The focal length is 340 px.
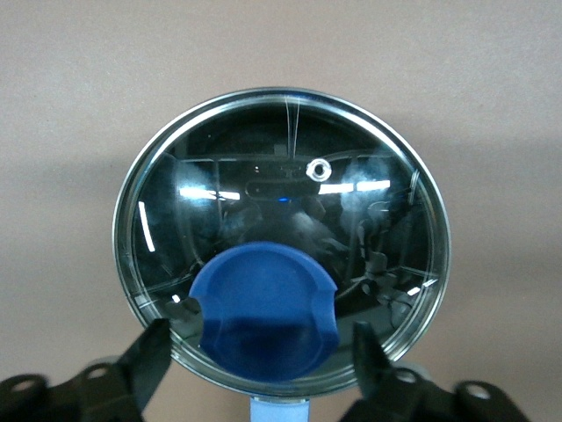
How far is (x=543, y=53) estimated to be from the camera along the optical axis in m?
0.221

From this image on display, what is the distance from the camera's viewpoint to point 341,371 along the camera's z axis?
19.2 cm

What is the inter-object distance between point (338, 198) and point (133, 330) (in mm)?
225

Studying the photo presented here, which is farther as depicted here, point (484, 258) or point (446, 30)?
point (484, 258)

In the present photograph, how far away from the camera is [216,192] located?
6.63 inches

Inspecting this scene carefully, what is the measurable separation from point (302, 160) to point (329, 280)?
65mm

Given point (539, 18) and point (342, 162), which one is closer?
point (342, 162)

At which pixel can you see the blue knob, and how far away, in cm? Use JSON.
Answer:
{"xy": [264, 303], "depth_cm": 13.3}

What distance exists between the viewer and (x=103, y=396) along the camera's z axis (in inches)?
3.61

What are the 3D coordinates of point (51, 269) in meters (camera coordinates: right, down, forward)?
(-0.194, 0.046, 0.282)

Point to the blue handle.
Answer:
[281, 411]

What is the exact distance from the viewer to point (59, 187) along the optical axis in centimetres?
26.4

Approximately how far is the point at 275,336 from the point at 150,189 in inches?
3.75

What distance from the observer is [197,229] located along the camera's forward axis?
0.176m

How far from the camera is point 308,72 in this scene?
0.233 meters

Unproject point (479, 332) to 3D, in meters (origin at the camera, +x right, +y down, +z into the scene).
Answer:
(0.158, 0.095, 0.273)

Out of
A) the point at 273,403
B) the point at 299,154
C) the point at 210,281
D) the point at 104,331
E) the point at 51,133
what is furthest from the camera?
the point at 104,331

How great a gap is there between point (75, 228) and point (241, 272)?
207 millimetres

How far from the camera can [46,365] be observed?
30.6 cm
